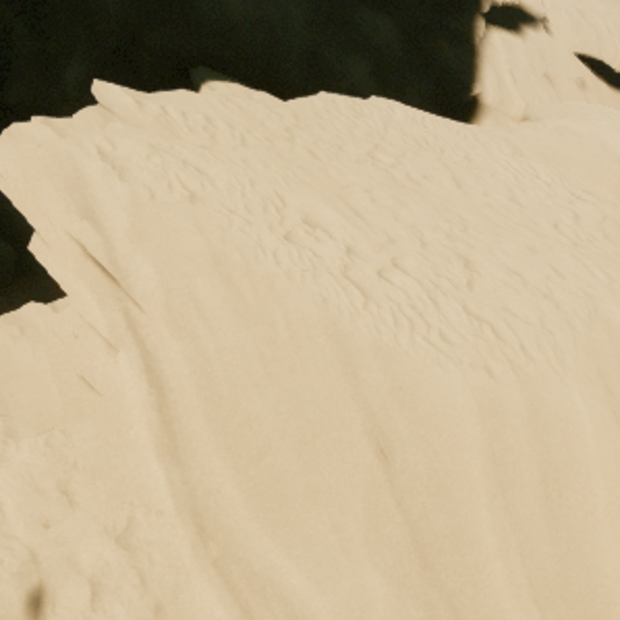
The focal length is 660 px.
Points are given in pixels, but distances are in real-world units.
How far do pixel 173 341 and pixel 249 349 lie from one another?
800 mm

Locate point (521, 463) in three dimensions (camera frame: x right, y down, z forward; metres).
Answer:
(2.48, 1.79, 7.34)

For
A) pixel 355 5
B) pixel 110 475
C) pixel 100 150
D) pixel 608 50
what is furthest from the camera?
pixel 608 50

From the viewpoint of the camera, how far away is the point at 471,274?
9.18m

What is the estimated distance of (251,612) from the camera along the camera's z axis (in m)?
6.23

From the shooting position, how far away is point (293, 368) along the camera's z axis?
24.0 feet

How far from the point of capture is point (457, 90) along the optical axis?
887 inches

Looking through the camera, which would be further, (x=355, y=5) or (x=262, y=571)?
(x=355, y=5)

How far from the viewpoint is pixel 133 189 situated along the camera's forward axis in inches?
343

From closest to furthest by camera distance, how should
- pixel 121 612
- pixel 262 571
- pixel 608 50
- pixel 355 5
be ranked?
pixel 121 612 → pixel 262 571 → pixel 355 5 → pixel 608 50

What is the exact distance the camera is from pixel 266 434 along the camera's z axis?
6986mm

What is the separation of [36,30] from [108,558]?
16.2m

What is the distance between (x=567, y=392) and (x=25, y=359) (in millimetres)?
7835

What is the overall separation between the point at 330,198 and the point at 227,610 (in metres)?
5.98

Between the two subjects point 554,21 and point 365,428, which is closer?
point 365,428

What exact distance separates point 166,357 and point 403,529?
122 inches

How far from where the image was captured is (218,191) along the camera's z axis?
362 inches

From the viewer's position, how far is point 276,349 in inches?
293

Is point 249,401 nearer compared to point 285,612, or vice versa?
point 285,612

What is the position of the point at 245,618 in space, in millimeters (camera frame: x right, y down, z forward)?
(-637, 3025, 6183)

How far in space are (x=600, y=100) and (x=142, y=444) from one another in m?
25.7

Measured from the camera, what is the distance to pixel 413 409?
7215mm

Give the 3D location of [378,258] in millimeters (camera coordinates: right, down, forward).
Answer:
(927, -607, 8844)
